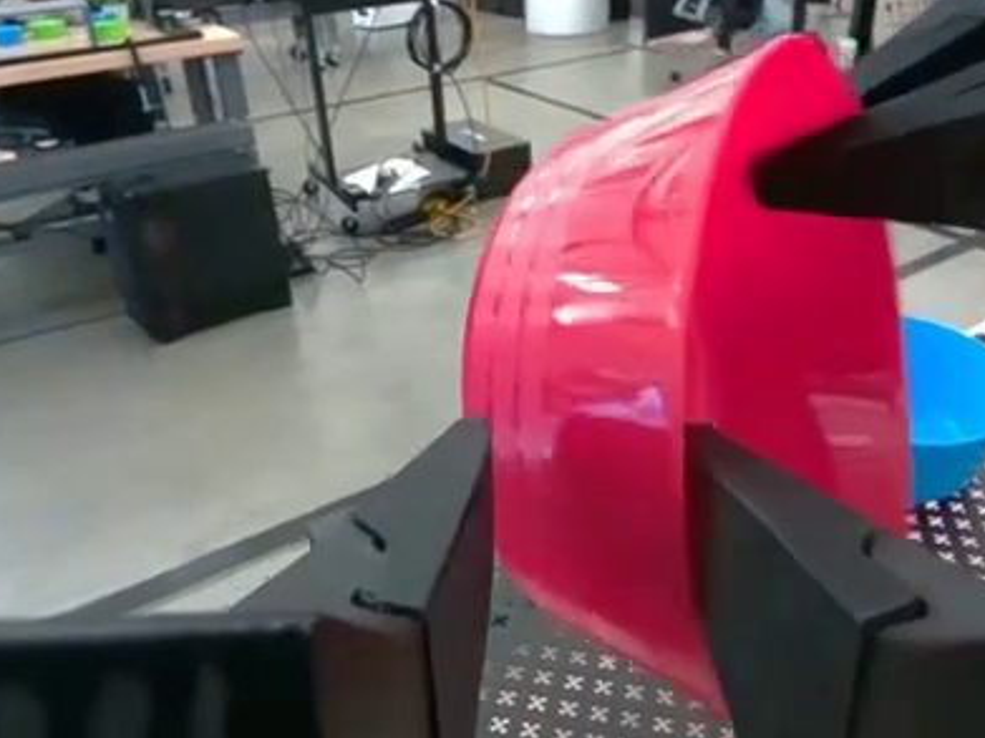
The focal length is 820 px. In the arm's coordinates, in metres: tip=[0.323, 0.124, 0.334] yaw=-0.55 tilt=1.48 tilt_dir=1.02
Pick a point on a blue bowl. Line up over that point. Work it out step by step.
Blue bowl: pixel (958, 409)
Where the gripper would land: (594, 457)
Error right in the image ≈ 0.217 m
Error up in the image ≈ 0.264 m
Image right, in the arm's axes = (cos(yaw), sin(yaw)) = (cos(-0.55), sin(-0.55)) = (0.853, -0.523)
Image up, in the arm's axes = (-sin(yaw), cos(yaw)) = (0.523, 0.853)
Move = error right × image right + error up × image up = 0.217 × (0.853, -0.523) + 0.264 × (0.523, 0.853) = (0.323, 0.112) m
New position = tip + move = (0.323, 0.124) + (0.323, 0.112) = (0.646, 0.236) m
Length of the move = √(0.323² + 0.112²) = 0.342 m
Lined up already (within 0.02 m)? 0.342 ≥ 0.02, so no
